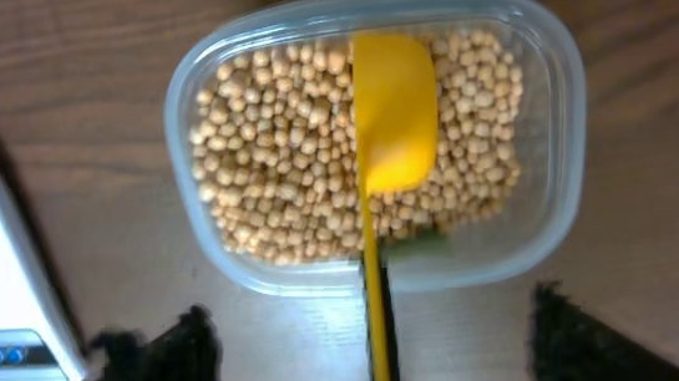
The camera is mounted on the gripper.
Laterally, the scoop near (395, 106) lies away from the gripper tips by thirteen millimetres right.
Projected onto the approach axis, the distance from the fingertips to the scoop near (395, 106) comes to eighty-four millimetres.
